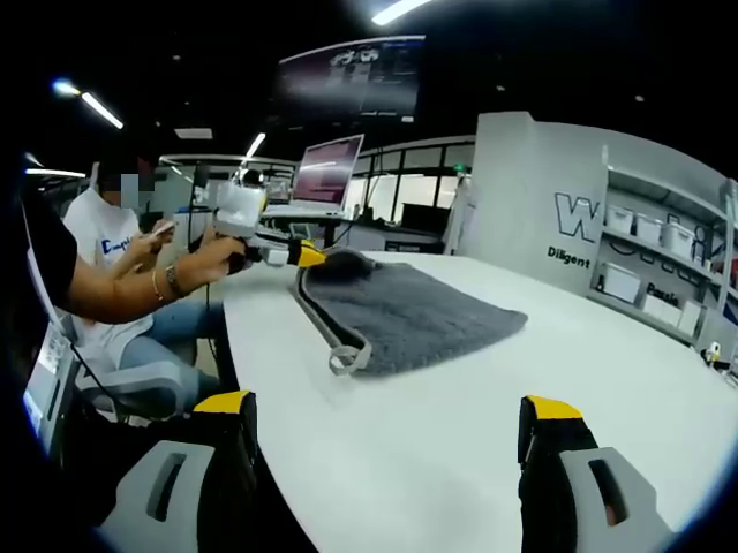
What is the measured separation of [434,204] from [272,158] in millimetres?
5018

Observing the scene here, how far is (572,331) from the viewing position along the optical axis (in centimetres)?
40.5

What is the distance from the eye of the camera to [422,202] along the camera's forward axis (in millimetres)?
4297

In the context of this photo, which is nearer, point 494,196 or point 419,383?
point 419,383

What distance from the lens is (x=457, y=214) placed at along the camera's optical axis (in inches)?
105.80

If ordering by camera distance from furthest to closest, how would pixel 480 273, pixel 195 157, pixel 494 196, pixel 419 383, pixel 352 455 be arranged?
pixel 195 157 > pixel 494 196 > pixel 480 273 > pixel 419 383 > pixel 352 455

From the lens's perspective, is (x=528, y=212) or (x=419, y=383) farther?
(x=528, y=212)

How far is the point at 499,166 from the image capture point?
2474 mm

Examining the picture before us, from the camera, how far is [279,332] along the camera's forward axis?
26.0 centimetres

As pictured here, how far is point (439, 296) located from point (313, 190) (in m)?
0.59

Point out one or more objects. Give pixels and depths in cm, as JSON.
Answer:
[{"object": "white tabletop", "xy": [484, 426], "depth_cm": 16.2}]

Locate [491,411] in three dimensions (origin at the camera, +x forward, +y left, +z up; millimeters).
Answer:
(180, -96, -110)

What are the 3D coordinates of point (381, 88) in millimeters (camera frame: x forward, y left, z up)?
(544, 4, 591)

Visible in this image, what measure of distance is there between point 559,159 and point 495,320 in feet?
9.46

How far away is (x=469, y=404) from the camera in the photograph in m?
0.19

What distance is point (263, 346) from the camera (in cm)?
22.6

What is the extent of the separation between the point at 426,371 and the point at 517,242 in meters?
2.80

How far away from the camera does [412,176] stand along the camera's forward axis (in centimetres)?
442.8
